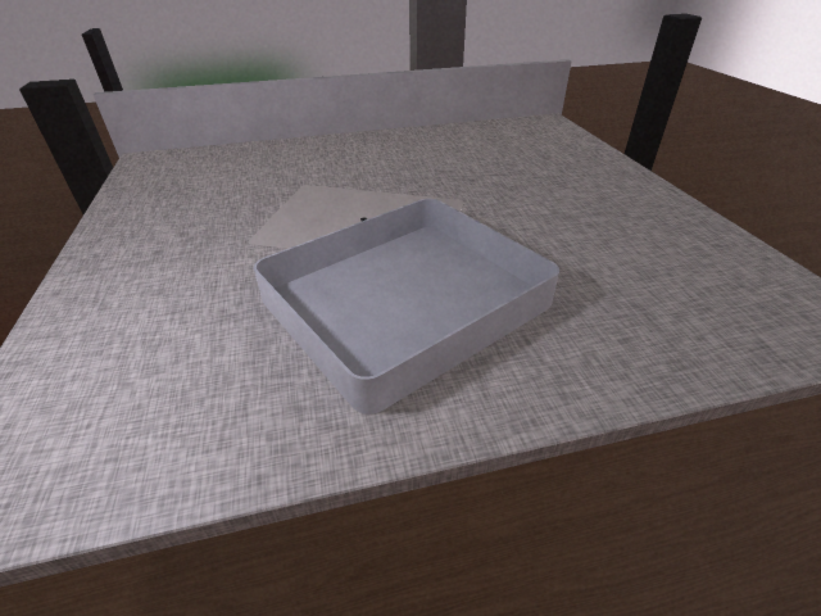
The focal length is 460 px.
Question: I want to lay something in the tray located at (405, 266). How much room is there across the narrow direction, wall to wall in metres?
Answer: 0.305 m

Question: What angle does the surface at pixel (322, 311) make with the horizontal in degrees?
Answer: 0 deg

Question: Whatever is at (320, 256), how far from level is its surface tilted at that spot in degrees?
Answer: 90 deg

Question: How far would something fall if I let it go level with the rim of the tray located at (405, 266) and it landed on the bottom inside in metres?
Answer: 0.059 m

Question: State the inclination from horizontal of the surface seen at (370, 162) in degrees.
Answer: 0 deg

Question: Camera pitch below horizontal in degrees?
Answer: 39 deg

